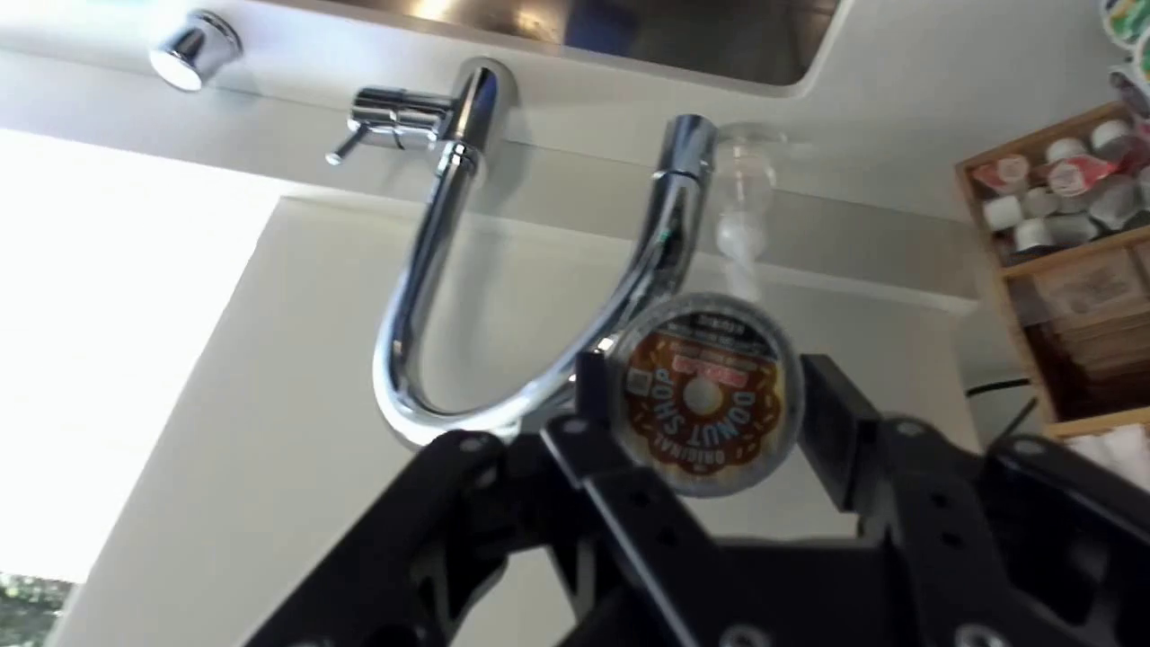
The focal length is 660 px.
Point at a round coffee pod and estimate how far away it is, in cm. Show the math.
Position in the image: (704, 360)
Edges: (699, 292), (713, 497)
Size in the image = √((713 - 699)² + (497 - 292)²) = 205 px
Actual size ≈ 5.0 cm
Distance = focal length · actual size / size in the image = 660 · 5.0 / 205 = 16.1 cm
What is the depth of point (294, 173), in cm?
59.6
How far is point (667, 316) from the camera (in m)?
0.163
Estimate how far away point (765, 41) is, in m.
0.559
